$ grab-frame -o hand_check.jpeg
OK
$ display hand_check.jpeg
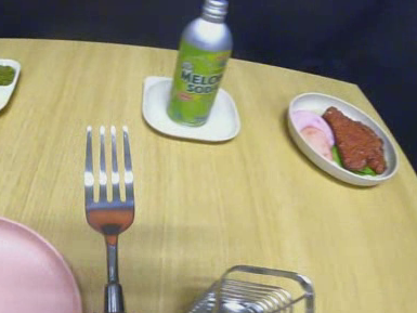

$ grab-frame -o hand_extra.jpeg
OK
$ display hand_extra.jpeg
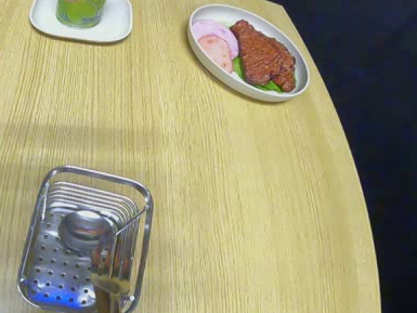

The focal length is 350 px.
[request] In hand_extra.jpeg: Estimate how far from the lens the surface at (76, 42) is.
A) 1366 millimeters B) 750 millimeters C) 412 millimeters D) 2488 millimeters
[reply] C
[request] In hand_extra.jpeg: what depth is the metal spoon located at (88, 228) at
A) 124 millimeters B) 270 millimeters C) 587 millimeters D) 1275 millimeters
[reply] B
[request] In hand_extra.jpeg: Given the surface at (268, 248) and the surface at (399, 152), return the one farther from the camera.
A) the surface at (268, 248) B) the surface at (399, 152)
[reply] B
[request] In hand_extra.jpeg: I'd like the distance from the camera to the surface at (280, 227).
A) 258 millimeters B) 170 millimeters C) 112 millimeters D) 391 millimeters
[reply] D
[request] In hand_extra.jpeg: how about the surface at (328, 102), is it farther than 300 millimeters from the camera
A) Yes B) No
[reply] A
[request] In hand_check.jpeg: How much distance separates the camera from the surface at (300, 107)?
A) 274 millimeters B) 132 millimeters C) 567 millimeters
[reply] C
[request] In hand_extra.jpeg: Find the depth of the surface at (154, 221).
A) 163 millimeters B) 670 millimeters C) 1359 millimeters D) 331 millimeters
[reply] D
